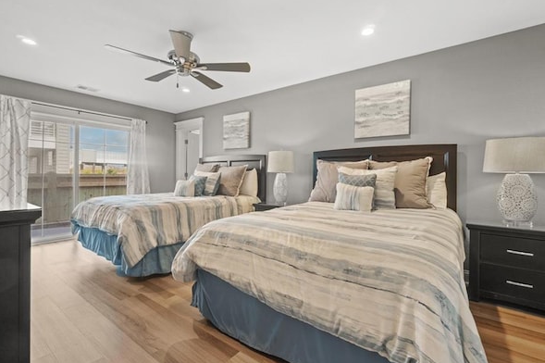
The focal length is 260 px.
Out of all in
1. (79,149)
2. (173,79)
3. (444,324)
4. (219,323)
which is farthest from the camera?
(79,149)

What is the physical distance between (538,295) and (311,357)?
2.00 meters

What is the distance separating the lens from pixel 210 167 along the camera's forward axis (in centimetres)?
454

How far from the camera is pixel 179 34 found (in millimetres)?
2300

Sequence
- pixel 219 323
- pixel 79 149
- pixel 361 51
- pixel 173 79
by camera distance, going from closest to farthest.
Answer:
pixel 219 323 → pixel 361 51 → pixel 173 79 → pixel 79 149

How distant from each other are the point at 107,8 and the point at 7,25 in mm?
1105

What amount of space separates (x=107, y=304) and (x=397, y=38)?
3659mm

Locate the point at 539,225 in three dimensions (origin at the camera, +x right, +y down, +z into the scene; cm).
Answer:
(235, 38, 231)

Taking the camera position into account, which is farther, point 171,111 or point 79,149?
point 171,111

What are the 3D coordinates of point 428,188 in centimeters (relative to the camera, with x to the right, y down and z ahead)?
(164, 7, 275)

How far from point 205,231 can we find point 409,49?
283cm

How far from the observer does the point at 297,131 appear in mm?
3991

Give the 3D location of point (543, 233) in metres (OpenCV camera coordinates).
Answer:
(2.11, 0.41, 2.05)

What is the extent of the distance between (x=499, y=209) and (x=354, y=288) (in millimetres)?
2033

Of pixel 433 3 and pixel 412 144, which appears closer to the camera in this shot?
pixel 433 3

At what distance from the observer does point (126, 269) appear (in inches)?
104

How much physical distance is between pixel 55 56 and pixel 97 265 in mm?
2541

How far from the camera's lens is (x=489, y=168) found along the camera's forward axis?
2.27 metres

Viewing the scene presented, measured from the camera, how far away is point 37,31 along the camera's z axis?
2.49 m

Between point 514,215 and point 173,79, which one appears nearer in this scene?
point 514,215

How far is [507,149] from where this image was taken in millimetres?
2178

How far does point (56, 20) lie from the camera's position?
7.64 feet

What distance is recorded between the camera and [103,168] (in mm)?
4799
